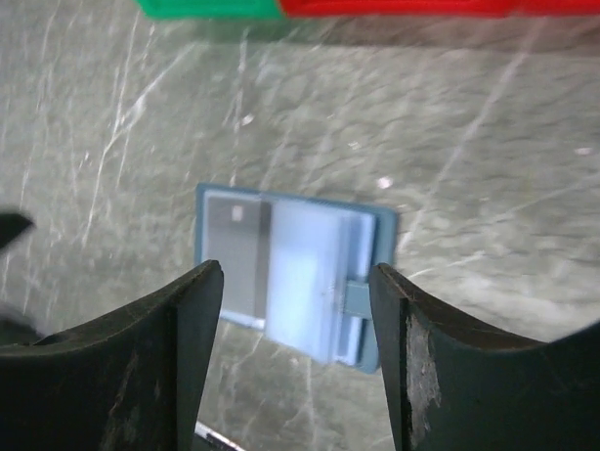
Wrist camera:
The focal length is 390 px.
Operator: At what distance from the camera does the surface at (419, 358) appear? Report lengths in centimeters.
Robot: about 8.6 centimeters
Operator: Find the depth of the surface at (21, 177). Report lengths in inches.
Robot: about 18.1 inches
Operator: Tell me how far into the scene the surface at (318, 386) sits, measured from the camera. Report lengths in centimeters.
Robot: about 26.6 centimeters
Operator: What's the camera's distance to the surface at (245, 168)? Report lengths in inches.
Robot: about 11.1 inches
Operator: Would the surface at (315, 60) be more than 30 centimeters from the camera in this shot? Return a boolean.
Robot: false
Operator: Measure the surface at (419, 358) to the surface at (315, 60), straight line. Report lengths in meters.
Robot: about 0.208 meters
